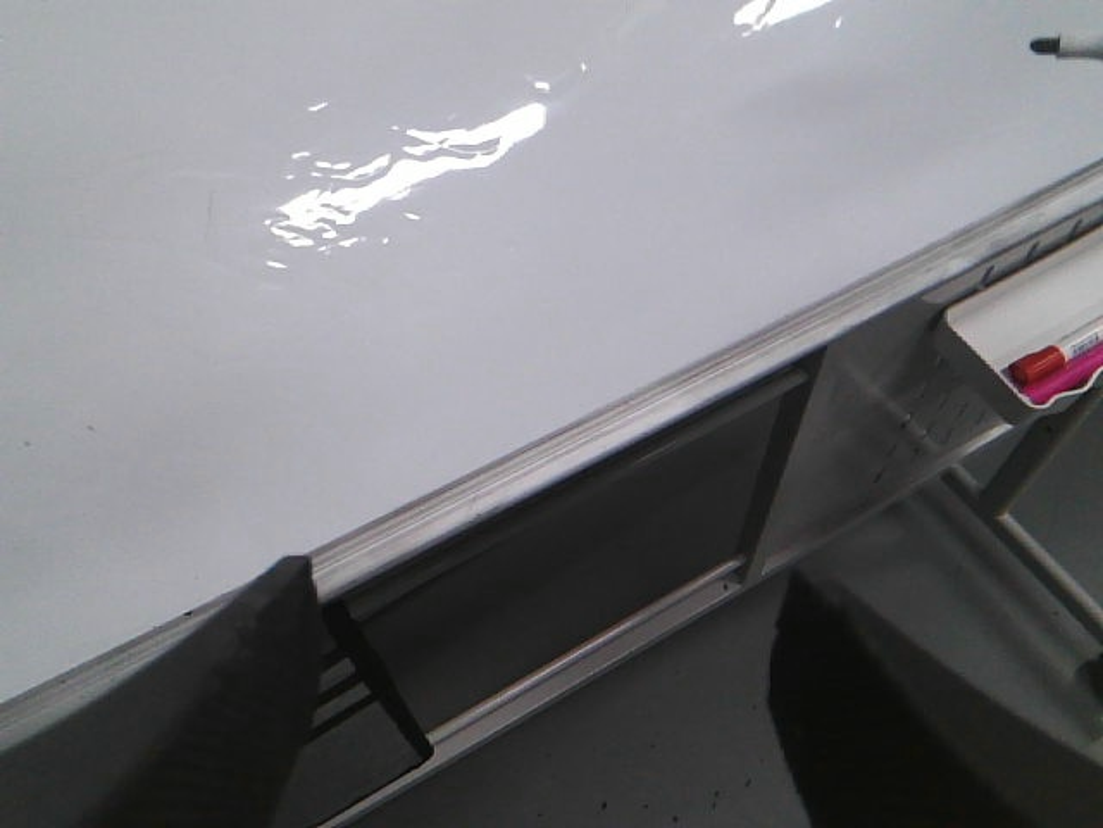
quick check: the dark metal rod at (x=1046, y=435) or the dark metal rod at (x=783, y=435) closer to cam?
the dark metal rod at (x=783, y=435)
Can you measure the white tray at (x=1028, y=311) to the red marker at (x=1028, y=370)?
5.1 centimetres
